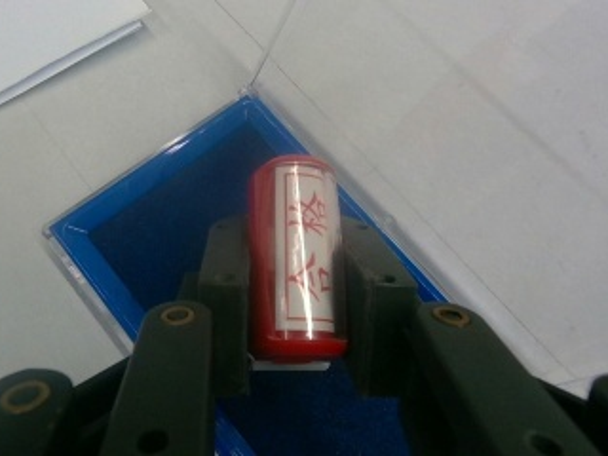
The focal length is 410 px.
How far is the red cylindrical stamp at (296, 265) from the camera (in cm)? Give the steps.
Real span: about 4.5 cm
Endpoints: (295, 156), (298, 361)
Apparent span = sqrt((298 - 295)^2 + (361 - 156)^2) = 205 px
Depth = focal length * real span / apparent span = 410 * 4.5 / 205 = 9.0 cm
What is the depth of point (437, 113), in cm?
17.3
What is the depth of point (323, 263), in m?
0.090
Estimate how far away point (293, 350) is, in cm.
8.5
